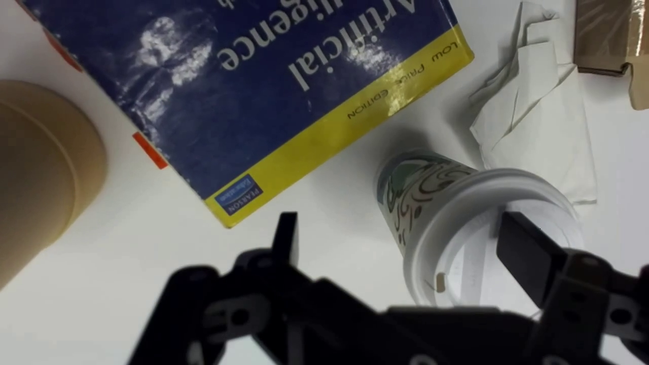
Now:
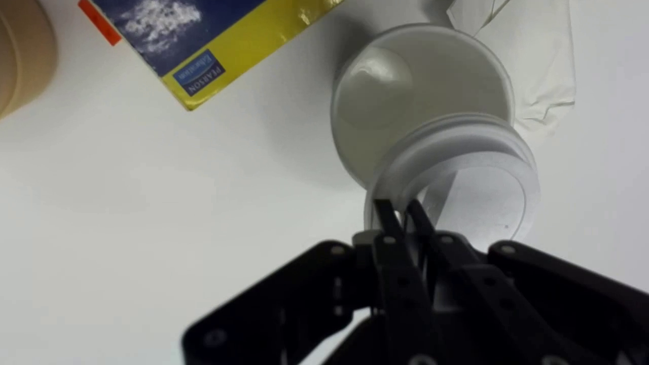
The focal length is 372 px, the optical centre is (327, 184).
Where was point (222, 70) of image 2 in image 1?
[260, 191]
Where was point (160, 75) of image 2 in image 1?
[203, 198]
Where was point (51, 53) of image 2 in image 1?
[101, 172]
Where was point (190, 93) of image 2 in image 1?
[230, 213]
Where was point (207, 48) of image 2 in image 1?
[247, 173]
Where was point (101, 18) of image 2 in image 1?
[151, 148]
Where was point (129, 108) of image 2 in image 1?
[167, 215]
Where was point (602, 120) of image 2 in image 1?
[625, 215]
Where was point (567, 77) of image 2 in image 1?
[588, 178]
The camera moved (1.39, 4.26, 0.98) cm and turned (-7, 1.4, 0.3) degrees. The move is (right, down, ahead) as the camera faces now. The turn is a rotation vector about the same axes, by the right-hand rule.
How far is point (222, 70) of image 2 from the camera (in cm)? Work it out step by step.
Same point in image 1: (260, 191)
Lens distortion: small
With the camera's turn undone = (260, 191) rotated by (7, -1.4, -0.3) degrees = (250, 146)
Parallax in y = 146 - 70 = 76 px
Pixels from centre = 146 - 184 = -38 px
Depth = (focal length × move down - pixels from centre × move ahead) / parallax = (372 × 4.26 - (-38) × 0.98) / 76 = (1584.72 - (-37.24)) / 76 = 1621.96 / 76 = 21.3 cm
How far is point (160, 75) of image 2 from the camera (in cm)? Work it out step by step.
Same point in image 1: (203, 198)
Lens distortion: small
With the camera's turn undone = (203, 198) rotated by (7, -1.4, -0.3) degrees = (192, 153)
Parallax in y = 153 - 75 = 78 px
Pixels from centre = 153 - 184 = -31 px
Depth = (focal length × move down - pixels from centre × move ahead) / parallax = (372 × 4.26 - (-31) × 0.98) / 78 = (1584.72 - (-30.38)) / 78 = 1615.1 / 78 = 20.7 cm
